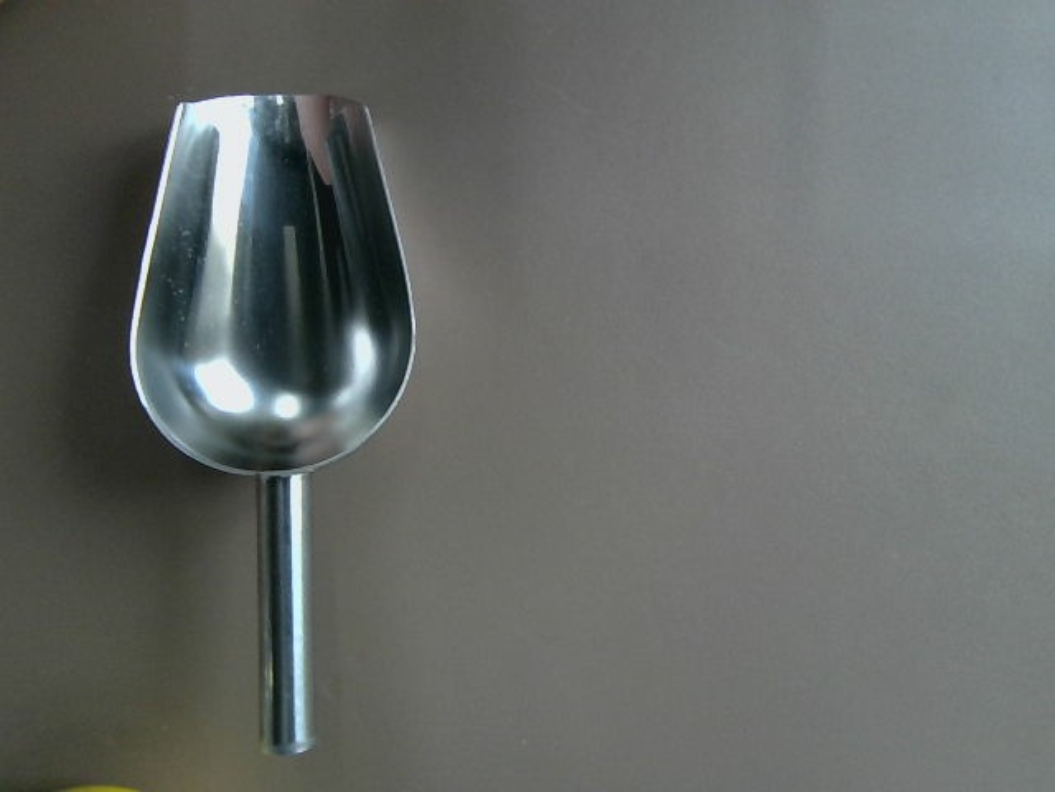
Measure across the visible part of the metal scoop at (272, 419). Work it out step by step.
Real size ≈ 7.7 cm
Opposite edges: (140, 396), (368, 436)
Size in pixels = √((368 − 140)² + (436 − 396)²) = 231 px
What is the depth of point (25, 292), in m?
0.296
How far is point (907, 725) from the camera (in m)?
0.332
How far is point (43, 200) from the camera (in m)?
0.295
